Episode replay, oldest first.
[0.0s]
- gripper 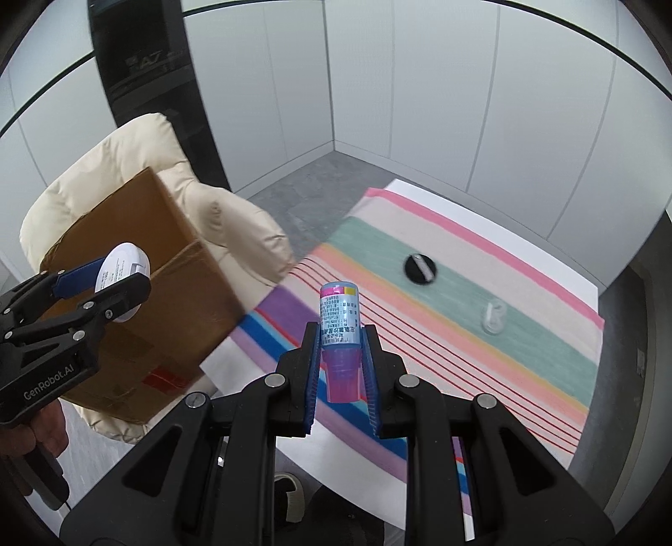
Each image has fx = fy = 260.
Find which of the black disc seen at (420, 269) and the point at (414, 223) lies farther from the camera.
The farther one is the point at (414, 223).
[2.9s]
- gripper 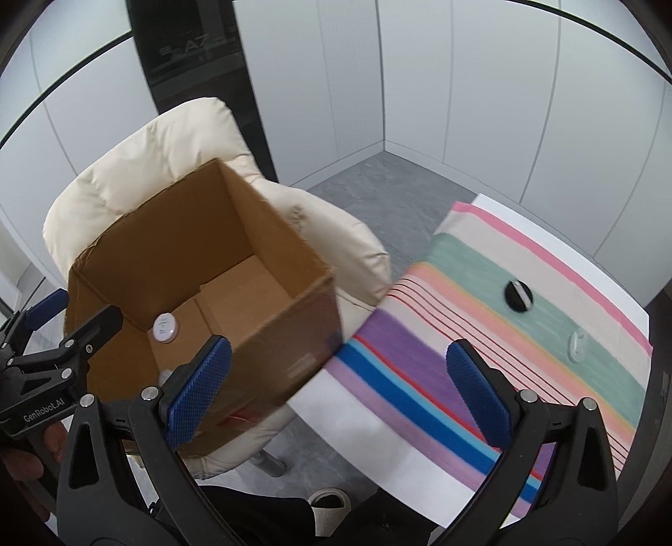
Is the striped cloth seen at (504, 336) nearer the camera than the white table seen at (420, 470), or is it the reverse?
That's the white table.
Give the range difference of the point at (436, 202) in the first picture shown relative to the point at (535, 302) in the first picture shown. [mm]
163 millimetres more distance.
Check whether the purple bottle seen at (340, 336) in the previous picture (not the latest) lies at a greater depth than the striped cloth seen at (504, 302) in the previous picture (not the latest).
No.
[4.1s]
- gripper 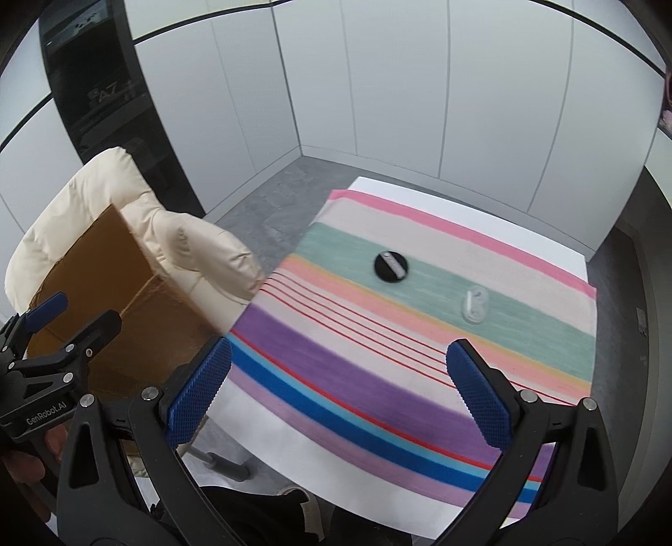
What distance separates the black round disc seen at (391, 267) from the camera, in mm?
Looks like 381 millimetres.
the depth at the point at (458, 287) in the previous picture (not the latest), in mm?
359 millimetres, roughly.
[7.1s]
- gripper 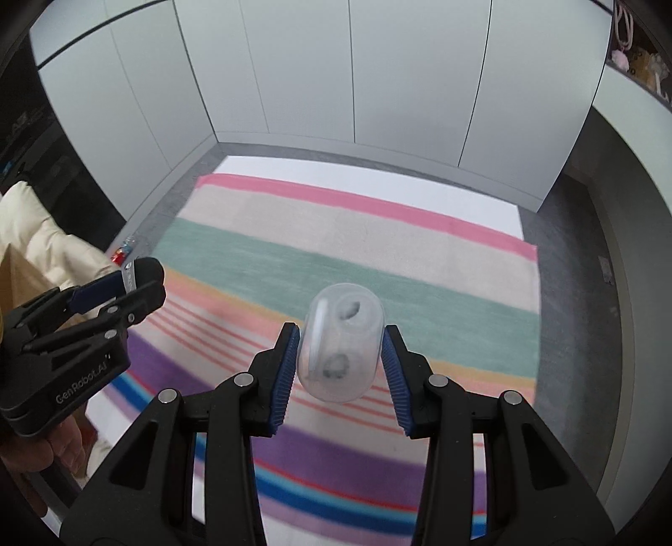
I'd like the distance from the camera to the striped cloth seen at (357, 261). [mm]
308 millimetres, roughly.
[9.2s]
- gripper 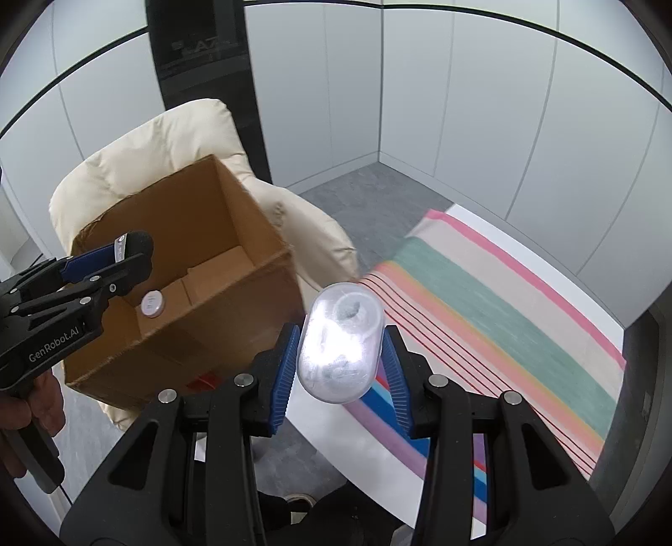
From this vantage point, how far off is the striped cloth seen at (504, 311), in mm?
Somewhere near 362 millimetres.
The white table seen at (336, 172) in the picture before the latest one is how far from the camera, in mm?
Roughly 398 millimetres from the viewpoint.
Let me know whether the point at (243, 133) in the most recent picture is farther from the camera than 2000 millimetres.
No.
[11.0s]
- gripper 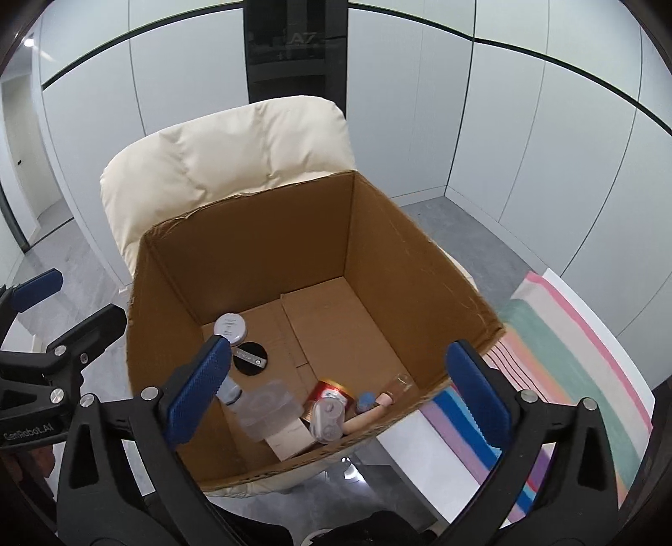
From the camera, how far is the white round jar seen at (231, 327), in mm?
About 383 millimetres from the camera.
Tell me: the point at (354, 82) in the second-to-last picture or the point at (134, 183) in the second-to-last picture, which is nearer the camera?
Looks like the point at (134, 183) in the second-to-last picture.
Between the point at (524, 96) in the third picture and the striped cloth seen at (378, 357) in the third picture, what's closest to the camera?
The closer one is the striped cloth seen at (378, 357) in the third picture.
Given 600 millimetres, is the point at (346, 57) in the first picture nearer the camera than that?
No.
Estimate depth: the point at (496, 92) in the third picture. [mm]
I'd say 676 millimetres.
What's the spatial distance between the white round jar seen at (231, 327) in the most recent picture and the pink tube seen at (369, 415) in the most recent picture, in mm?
Just about 249 millimetres.
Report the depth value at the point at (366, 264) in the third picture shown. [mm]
I'd estimate 406 millimetres.
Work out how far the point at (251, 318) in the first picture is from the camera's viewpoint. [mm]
I'd say 359 millimetres.
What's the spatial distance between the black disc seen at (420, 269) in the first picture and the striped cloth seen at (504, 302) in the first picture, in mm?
Around 155 millimetres, point to point.
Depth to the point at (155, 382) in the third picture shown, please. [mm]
Maybe 253 millimetres.
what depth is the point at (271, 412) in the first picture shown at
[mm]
Depth: 68 millimetres.
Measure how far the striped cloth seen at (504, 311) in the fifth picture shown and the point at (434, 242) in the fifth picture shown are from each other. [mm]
Just about 185 millimetres.
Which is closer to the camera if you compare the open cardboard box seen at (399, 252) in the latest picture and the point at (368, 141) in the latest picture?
The open cardboard box seen at (399, 252) in the latest picture, it seems.
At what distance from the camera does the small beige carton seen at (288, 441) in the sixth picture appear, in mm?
Estimated at 245 millimetres.
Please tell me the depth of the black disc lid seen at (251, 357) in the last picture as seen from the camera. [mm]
Approximately 355 millimetres.
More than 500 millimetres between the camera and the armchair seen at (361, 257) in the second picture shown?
No.
